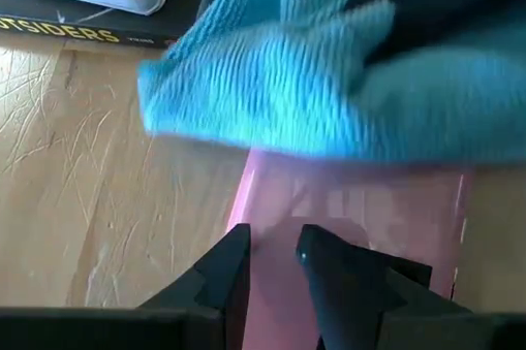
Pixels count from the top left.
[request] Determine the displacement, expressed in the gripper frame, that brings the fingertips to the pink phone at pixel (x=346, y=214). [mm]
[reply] In gripper coordinates, the offset from the fingertips to the pink phone at pixel (x=346, y=214) is 22 millimetres right, 9 millimetres up and 1 millimetre forward.
